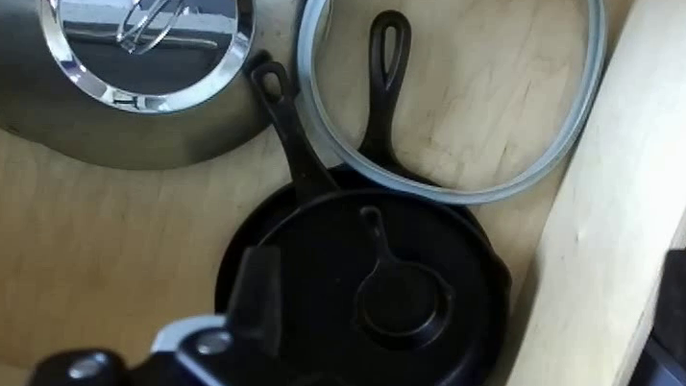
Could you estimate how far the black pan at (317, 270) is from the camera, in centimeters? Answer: 64.5 centimeters.
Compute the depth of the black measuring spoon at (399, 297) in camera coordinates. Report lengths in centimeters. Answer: 65.6 centimeters.
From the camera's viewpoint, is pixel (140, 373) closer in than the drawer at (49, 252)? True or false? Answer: True.
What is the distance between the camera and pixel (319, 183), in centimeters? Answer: 60.0 centimeters.
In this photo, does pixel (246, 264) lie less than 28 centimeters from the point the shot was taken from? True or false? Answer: True.
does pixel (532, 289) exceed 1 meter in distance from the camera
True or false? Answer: False.
